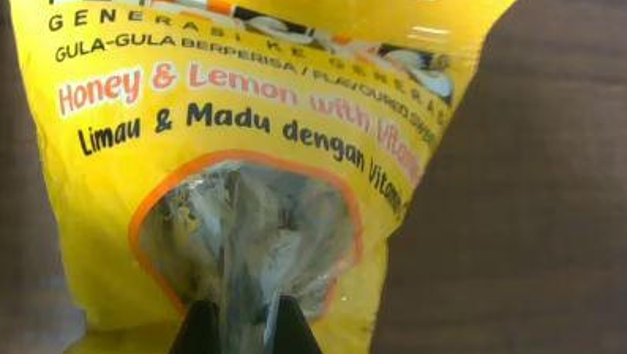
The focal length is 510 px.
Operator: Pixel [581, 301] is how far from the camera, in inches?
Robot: About 6.2in
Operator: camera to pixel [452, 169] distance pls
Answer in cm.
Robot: About 15.6cm
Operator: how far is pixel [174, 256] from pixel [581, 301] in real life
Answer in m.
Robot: About 0.119m
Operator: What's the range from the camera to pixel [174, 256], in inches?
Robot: About 4.0in
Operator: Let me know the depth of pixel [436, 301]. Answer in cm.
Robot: About 14.9cm
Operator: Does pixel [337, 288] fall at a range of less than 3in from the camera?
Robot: No
